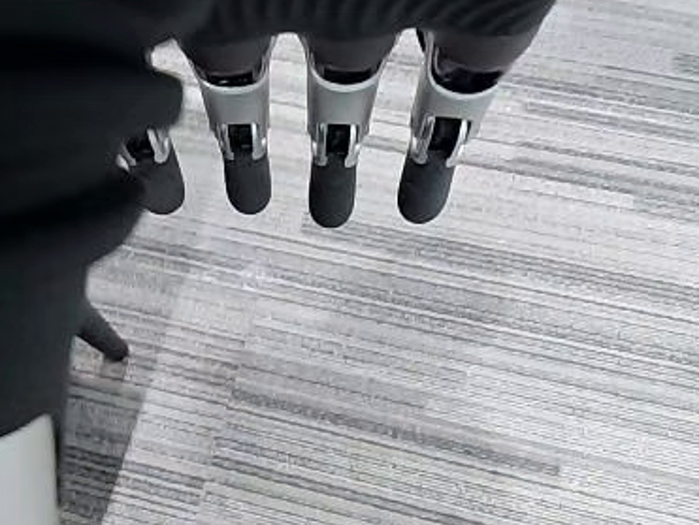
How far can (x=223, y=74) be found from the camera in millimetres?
139

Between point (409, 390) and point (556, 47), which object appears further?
point (556, 47)

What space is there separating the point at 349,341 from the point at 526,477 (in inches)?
8.47

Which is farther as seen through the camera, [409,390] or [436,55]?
[409,390]

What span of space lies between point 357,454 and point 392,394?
0.234ft

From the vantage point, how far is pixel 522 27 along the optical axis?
96mm

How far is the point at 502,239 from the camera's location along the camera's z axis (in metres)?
0.683

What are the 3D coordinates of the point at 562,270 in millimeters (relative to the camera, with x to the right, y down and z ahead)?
(225, 11, 673)

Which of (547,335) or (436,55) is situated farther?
(547,335)

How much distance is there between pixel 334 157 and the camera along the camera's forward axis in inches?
6.81

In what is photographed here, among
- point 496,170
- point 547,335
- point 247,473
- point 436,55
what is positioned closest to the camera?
point 436,55

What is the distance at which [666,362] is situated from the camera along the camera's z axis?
635 millimetres

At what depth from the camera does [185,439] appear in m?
0.561

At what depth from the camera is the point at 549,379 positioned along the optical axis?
617 mm

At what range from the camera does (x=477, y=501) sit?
557 mm

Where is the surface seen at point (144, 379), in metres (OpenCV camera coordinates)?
(-0.210, 0.119, 0.585)

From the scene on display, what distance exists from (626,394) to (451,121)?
1.824 ft

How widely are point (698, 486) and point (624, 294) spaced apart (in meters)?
0.200

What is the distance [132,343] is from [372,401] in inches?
10.09

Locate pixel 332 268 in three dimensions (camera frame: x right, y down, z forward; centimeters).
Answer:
(-1.9, 0.7, 65.4)

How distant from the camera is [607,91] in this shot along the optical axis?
780 mm

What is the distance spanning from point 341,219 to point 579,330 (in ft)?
1.696

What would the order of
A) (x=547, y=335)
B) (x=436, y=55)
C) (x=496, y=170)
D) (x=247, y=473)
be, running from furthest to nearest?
(x=496, y=170) → (x=547, y=335) → (x=247, y=473) → (x=436, y=55)
